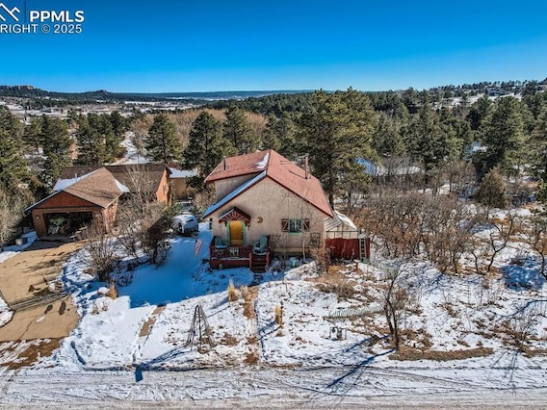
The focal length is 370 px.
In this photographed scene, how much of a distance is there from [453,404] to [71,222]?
2787 cm

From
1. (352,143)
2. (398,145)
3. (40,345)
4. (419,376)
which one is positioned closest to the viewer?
(419,376)

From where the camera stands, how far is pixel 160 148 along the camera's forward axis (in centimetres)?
4627

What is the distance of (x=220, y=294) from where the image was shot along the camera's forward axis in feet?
58.7

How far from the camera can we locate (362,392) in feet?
37.8

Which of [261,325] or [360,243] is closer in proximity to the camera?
[261,325]

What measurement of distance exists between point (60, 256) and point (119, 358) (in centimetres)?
1400

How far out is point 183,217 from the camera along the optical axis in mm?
26919

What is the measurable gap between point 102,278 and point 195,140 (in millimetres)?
19735

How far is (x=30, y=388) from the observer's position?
12.0m

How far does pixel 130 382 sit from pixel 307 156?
17.8 metres

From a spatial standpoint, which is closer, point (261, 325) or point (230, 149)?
point (261, 325)

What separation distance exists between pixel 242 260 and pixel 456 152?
113 feet

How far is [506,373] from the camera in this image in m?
12.0

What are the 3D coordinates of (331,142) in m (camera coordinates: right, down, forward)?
(4.17, -4.45, 26.48)

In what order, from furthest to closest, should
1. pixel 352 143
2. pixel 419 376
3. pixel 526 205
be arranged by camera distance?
1. pixel 526 205
2. pixel 352 143
3. pixel 419 376

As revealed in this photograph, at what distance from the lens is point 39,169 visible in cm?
5114

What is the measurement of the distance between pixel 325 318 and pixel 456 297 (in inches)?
260

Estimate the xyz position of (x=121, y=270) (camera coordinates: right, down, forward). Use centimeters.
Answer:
(-865, 376, 2102)

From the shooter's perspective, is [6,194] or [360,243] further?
[6,194]

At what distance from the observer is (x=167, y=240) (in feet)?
77.5

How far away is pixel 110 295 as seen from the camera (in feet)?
58.8

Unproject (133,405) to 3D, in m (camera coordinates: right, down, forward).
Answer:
(-4.27, 6.12, 11.24)
